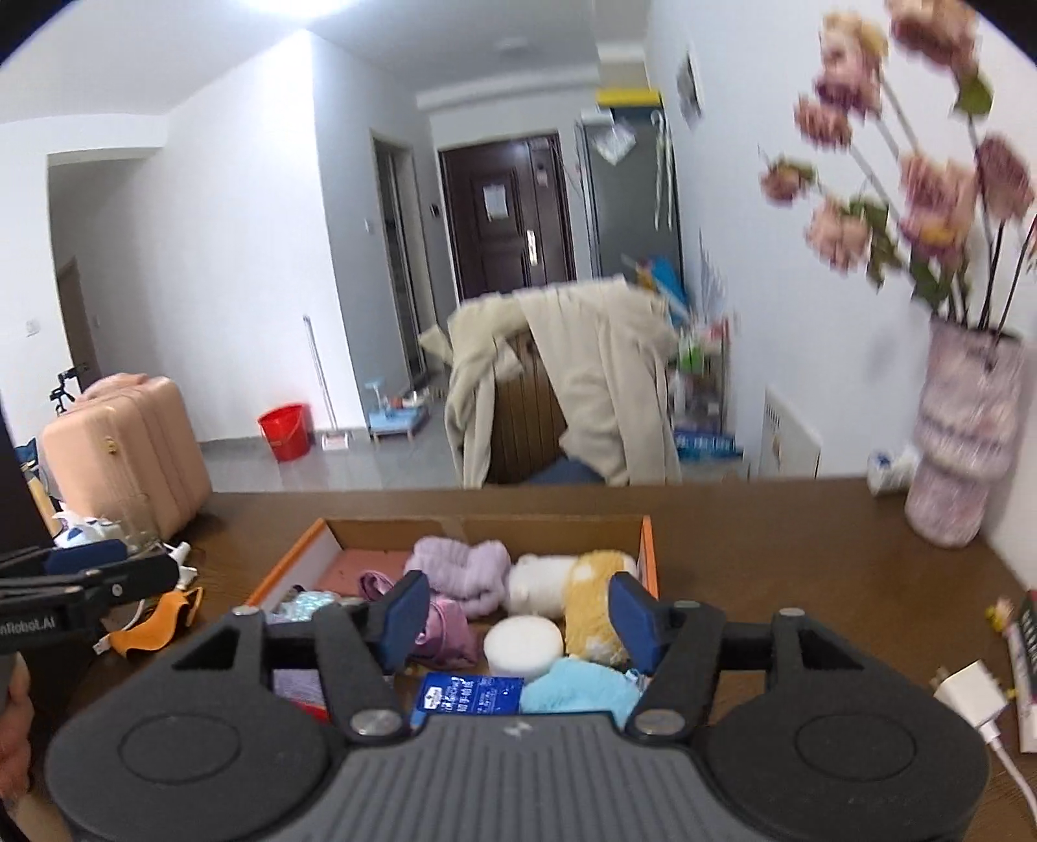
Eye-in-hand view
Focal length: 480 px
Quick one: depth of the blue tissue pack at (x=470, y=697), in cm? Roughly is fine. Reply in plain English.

In this image, the depth of the blue tissue pack at (x=470, y=697) is roughly 31 centimeters.

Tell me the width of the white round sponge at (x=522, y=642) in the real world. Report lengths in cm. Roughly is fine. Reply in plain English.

The span of the white round sponge at (x=522, y=642) from edge to edge is 6 centimeters.

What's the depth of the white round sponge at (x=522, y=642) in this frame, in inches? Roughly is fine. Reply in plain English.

From the lens, the white round sponge at (x=522, y=642) is about 14 inches away.

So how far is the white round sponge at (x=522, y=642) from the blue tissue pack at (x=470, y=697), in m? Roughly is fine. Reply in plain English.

The actual distance between the white round sponge at (x=522, y=642) and the blue tissue pack at (x=470, y=697) is close to 0.06 meters.

